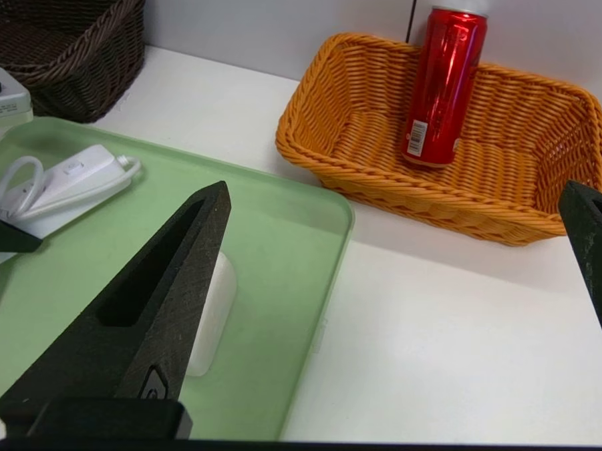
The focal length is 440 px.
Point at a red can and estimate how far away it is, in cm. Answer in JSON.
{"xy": [457, 26], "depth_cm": 39.4}
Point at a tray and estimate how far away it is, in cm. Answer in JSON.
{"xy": [290, 216], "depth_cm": 43.6}
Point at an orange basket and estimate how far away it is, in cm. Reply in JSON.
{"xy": [534, 138], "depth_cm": 48.7}
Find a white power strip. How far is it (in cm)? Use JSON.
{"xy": [92, 168], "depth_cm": 41.0}
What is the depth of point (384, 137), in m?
0.500
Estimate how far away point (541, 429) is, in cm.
34.0
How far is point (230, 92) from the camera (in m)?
0.541
